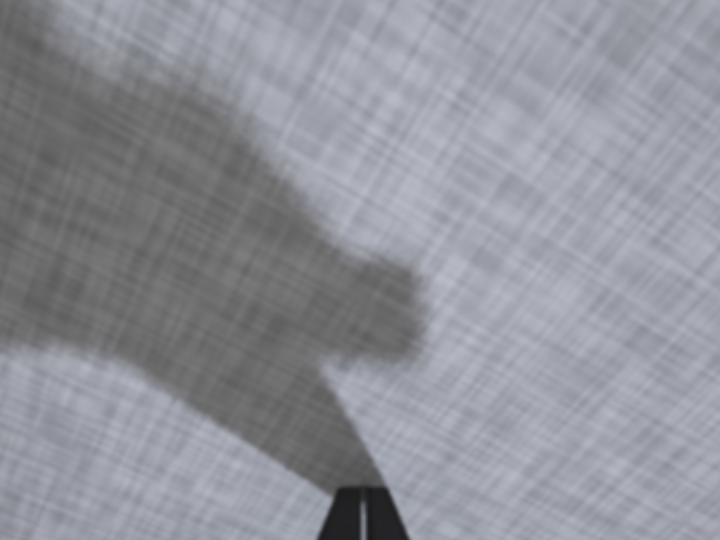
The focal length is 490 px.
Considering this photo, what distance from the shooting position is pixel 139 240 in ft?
0.353

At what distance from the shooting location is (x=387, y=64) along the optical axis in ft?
0.305

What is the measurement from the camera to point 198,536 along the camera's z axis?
140mm

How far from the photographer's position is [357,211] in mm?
103

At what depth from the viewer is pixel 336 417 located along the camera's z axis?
12.3 centimetres
